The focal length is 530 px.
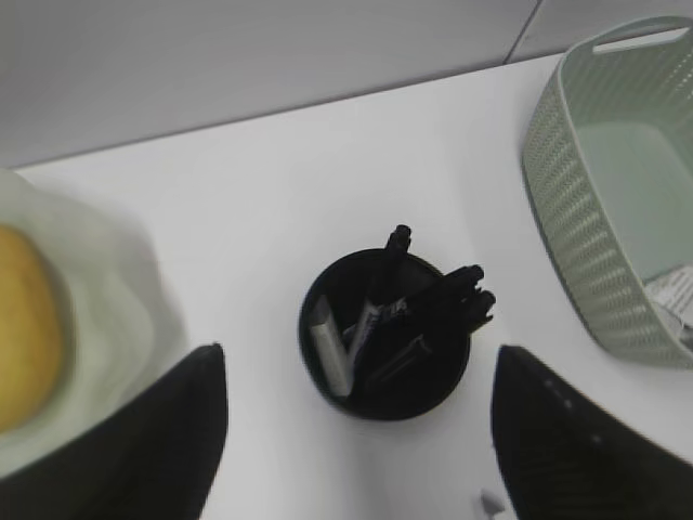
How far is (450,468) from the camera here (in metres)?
0.327

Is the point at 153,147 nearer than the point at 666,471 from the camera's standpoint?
No

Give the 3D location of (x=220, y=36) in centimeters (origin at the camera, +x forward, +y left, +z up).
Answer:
(30.2, 7.1, 11.5)

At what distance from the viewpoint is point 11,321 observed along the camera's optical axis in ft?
0.944

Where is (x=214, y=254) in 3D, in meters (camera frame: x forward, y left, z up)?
(0.355, 0.088, -0.009)

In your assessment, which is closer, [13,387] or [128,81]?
[13,387]

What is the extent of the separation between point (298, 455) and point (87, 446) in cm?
26.4

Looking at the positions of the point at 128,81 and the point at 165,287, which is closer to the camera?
the point at 128,81

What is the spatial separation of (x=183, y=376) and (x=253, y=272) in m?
0.255

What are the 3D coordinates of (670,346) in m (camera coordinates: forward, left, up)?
(0.272, -0.164, -0.053)

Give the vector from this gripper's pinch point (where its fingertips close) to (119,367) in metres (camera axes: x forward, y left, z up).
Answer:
(0.162, 0.122, -0.035)

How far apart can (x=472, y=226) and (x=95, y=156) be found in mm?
265

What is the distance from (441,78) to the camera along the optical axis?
0.415 meters

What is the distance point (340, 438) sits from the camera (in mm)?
328

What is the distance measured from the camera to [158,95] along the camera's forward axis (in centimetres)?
33.6

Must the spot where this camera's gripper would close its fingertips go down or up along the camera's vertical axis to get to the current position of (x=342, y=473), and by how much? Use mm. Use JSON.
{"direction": "down", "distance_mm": 108}

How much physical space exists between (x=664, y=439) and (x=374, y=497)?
0.189m

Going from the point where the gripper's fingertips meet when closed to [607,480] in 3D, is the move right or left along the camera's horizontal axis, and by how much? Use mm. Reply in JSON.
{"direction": "right", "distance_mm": 32}

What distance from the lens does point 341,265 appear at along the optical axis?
0.261m

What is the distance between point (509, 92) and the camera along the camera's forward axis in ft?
1.344

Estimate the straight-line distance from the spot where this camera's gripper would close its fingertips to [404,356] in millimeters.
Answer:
145

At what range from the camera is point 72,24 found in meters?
0.265

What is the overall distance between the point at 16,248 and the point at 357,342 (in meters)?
0.201

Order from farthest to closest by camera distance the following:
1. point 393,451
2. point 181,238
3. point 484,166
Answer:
point 484,166 → point 181,238 → point 393,451

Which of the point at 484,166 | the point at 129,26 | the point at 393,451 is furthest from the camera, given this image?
the point at 484,166

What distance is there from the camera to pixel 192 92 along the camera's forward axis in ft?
1.123

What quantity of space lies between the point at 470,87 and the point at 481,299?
0.223 m
